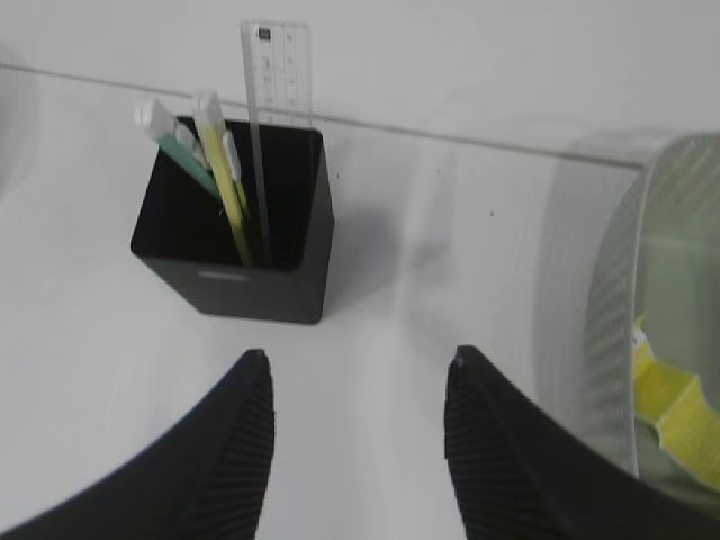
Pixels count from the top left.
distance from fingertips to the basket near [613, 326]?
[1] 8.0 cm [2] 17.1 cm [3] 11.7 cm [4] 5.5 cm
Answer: [2]
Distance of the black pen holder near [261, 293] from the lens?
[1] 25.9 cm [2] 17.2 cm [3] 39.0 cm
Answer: [1]
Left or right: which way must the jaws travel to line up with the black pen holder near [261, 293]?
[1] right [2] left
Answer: [2]
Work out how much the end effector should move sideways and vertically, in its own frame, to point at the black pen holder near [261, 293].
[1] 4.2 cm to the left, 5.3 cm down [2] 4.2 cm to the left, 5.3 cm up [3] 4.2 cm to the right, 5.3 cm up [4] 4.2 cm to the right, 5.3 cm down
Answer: [1]
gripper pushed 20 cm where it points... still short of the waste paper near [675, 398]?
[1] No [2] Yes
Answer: [1]
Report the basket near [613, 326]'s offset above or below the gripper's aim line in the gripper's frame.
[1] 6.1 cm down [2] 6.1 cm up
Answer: [1]
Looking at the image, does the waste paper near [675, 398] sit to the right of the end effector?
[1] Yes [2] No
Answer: [1]
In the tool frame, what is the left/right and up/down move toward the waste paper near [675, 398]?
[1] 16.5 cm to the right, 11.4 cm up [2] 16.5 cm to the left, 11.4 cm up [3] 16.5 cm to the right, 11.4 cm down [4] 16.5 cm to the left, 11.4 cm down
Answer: [3]
